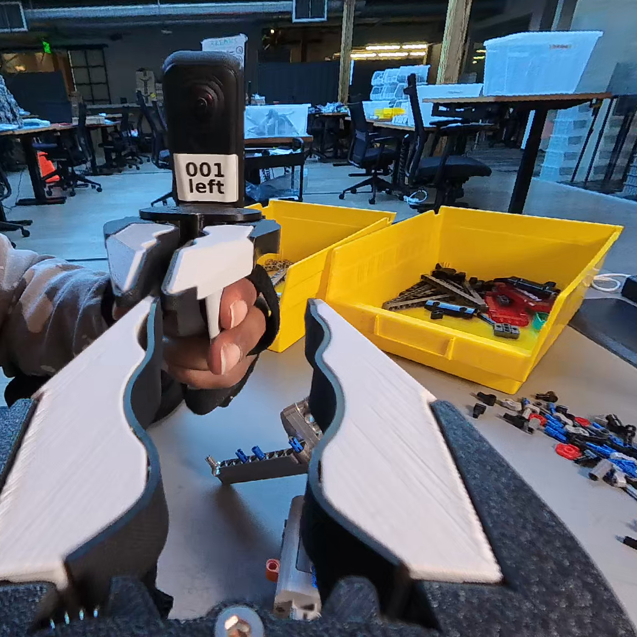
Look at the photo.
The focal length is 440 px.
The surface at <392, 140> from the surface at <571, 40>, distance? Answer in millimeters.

1834 mm

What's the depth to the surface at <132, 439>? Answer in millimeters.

76 mm

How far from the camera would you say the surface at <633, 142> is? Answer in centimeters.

528.2 cm

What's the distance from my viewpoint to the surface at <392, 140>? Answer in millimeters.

4841 mm

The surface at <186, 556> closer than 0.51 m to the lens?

Yep

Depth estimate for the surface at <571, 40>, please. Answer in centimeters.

320.0 cm

